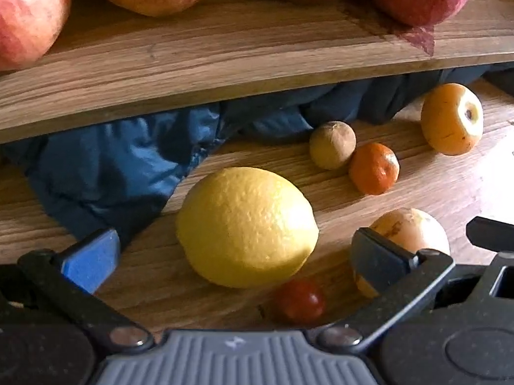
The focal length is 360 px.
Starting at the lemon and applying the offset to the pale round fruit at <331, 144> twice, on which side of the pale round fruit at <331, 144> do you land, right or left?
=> Right.
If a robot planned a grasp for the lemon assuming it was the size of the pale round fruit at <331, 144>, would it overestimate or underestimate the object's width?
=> Underestimate.
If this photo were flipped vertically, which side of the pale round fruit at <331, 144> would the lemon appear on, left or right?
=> Left.
